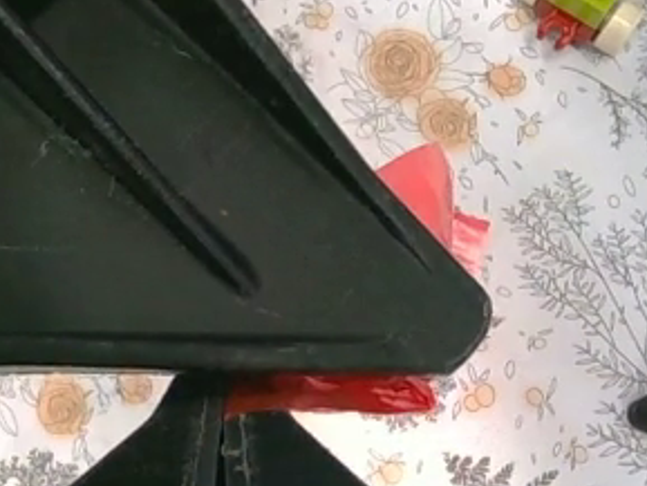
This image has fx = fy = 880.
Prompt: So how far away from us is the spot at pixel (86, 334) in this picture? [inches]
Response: roughly 4.2 in

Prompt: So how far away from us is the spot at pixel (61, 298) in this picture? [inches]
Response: roughly 4.2 in

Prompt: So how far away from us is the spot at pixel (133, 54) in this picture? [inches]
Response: roughly 4.5 in

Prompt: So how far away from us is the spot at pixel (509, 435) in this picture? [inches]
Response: roughly 17.3 in

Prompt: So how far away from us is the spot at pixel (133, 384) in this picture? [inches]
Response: roughly 17.6 in

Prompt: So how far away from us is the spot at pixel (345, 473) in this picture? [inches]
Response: roughly 3.7 in

